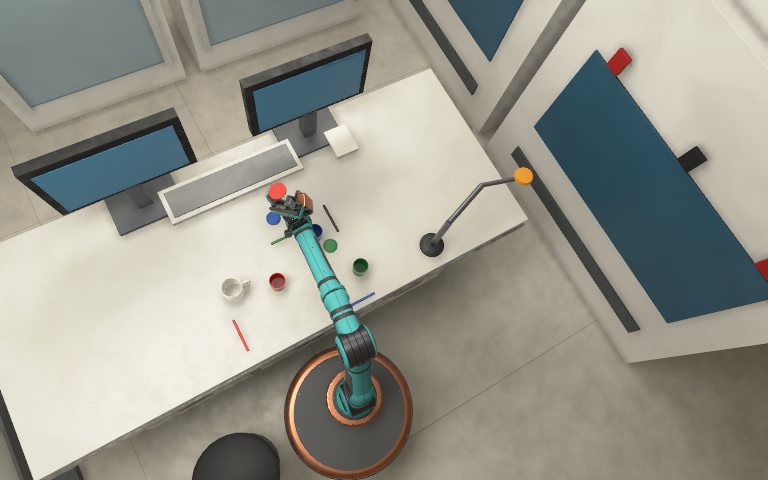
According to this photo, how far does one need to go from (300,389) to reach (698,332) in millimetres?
1903

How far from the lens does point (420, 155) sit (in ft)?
7.941

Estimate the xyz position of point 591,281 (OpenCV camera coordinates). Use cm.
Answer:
(122.3, 24.5, 303.6)

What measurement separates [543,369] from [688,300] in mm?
908

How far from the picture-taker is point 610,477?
2.873 meters

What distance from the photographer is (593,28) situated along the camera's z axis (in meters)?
2.222

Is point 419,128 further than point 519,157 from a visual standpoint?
No

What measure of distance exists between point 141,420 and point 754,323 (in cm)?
248.3

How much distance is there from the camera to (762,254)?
1.987 metres

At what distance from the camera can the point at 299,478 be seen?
264.7 cm

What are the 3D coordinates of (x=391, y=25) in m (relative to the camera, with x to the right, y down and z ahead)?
(0.053, -1.505, 3.616)

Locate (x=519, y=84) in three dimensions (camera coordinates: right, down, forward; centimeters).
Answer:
(78.7, -90.3, 299.2)

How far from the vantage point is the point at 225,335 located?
204.4 centimetres

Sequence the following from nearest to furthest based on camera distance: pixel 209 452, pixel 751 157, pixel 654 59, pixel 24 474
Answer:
pixel 751 157 < pixel 654 59 < pixel 209 452 < pixel 24 474

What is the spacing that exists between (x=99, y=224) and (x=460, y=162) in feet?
5.219

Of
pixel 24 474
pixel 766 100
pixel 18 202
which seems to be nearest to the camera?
pixel 766 100

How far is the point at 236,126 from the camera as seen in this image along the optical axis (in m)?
3.206

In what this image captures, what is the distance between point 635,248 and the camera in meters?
2.571

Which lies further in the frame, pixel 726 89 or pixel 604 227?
pixel 604 227

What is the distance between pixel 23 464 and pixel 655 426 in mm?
3304

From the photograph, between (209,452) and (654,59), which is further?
(209,452)

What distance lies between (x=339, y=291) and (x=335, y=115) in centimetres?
103.6

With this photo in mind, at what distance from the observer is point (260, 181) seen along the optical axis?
2.238 metres
